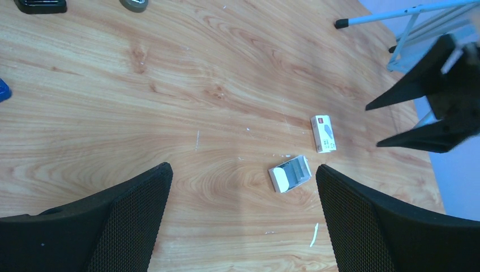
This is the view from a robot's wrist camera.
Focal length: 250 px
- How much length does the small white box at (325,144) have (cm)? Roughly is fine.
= 6
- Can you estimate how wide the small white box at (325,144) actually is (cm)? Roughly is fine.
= 3
